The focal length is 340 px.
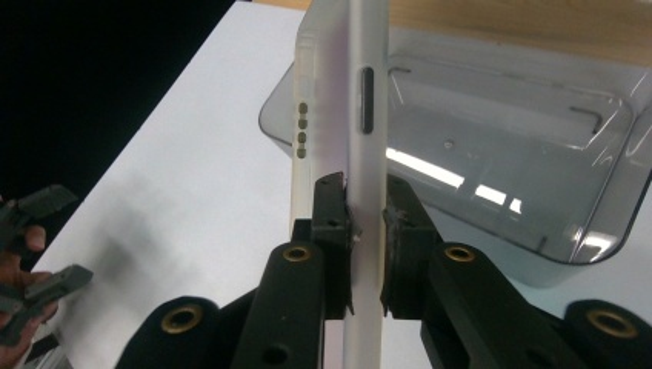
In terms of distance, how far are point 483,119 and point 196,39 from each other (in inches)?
23.38

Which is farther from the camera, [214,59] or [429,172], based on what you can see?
[214,59]

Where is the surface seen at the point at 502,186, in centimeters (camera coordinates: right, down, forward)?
(13.9, 0.2, 26.3)

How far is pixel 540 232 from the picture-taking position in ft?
0.79

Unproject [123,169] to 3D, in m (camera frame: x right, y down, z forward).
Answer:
(-0.280, -0.020, 0.462)

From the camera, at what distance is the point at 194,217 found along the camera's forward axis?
1.235ft

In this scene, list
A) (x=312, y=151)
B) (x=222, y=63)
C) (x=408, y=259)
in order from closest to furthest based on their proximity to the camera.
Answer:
1. (x=408, y=259)
2. (x=312, y=151)
3. (x=222, y=63)

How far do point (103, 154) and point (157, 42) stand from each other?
0.23 m

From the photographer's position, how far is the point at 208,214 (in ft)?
1.21

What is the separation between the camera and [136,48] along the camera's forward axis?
602 mm

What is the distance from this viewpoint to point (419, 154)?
0.989 feet

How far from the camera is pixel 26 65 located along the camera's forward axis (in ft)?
1.66

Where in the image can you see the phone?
(349, 139)

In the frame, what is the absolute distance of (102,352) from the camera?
35.1 centimetres

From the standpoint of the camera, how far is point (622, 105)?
0.25 metres

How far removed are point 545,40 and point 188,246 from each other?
41.6 centimetres

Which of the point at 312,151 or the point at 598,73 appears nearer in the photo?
the point at 312,151

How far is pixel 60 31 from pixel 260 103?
380mm
